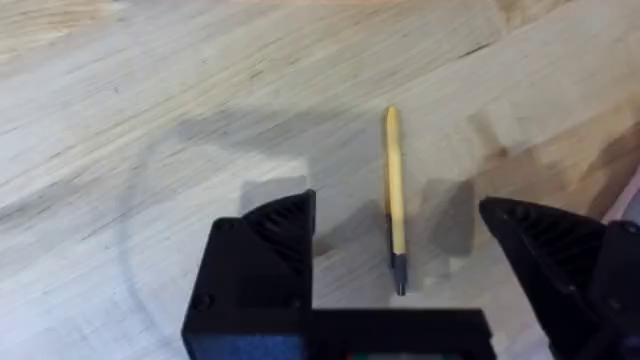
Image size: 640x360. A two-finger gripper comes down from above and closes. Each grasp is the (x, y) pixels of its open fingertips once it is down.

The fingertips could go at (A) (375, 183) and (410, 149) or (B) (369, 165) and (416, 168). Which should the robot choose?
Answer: B

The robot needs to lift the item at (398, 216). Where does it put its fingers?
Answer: [[357, 197], [431, 190]]

